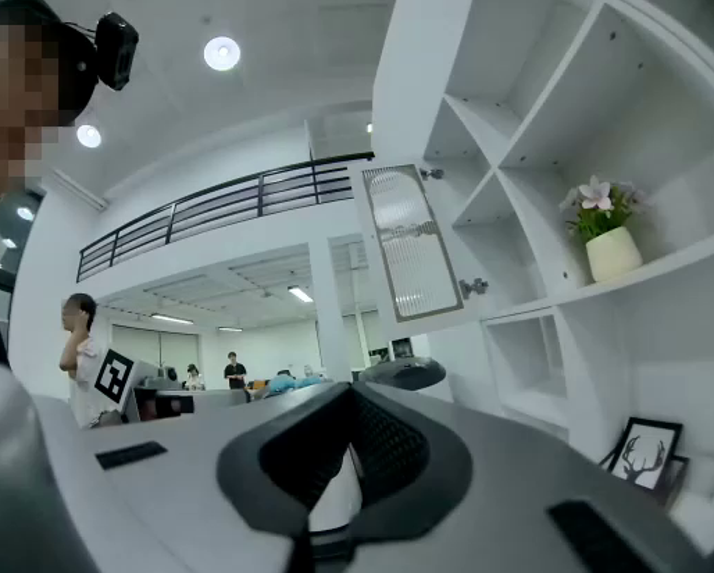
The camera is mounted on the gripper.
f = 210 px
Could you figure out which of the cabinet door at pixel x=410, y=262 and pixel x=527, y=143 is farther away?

the cabinet door at pixel x=410, y=262

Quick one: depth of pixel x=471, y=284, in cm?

61 cm

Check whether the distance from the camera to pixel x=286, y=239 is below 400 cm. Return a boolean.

true

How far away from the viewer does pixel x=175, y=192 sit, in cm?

283 cm

